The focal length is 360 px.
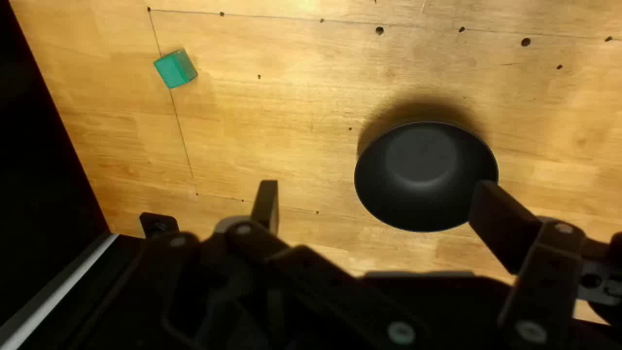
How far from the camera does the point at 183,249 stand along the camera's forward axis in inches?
4.03

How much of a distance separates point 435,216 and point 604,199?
21.4 cm

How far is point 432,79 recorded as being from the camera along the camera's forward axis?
17.15 inches

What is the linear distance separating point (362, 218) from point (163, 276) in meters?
0.50

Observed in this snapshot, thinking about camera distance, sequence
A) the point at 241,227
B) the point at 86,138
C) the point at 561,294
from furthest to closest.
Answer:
the point at 86,138, the point at 241,227, the point at 561,294

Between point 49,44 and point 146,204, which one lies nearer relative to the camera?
point 49,44

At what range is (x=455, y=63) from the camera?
421mm

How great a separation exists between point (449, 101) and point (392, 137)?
0.08 metres

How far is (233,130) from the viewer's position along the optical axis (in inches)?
21.45

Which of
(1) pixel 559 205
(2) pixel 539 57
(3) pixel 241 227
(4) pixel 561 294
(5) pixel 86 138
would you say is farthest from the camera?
(5) pixel 86 138

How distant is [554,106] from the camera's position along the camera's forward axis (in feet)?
1.38

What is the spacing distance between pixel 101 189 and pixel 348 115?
0.51m

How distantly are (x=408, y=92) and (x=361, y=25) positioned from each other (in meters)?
0.10

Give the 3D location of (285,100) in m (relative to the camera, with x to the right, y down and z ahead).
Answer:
(-0.039, -0.106, 0.500)

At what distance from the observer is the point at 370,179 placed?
19.18 inches

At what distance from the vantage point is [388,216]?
1.615 feet

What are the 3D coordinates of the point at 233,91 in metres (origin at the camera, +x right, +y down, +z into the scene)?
(-0.114, -0.122, 0.512)

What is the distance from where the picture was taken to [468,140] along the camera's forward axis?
17.04 inches

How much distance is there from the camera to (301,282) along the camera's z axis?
0.08m

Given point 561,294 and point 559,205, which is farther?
point 559,205

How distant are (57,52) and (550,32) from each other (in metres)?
0.67

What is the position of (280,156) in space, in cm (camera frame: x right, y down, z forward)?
(-5.1, -3.1, 55.1)

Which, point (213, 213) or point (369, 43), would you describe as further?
point (213, 213)
